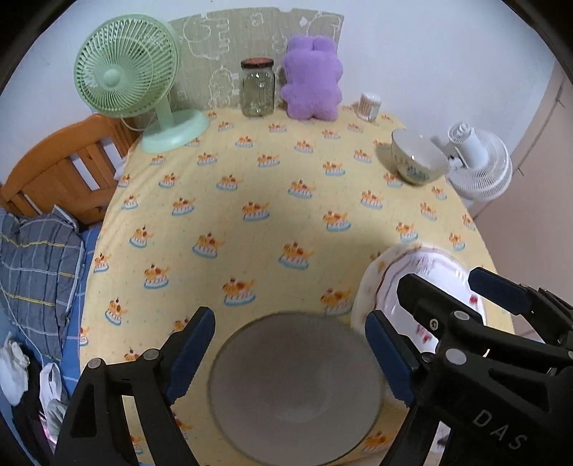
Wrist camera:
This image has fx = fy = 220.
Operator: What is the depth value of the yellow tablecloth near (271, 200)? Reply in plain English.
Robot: Along the camera's viewing axis, the yellow tablecloth near (271, 200) is 316 millimetres out.
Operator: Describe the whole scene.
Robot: A table covered with a pale yellow patterned cloth stands near a window, with a green fan, a glass jar, a purple teddy bear and a roll of grey tape toward its far side. A large grey oval object and a white oval dish with pink writing are nearer the camera, partly behind black gripper parts. A wooden chair and some dark blue fabric are on the left, and a white fan-like object is on the right.
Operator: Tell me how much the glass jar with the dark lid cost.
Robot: Can't tell its price from the photo.
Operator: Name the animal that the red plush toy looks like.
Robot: The plush toy is purple, not red; it looks like a bear.
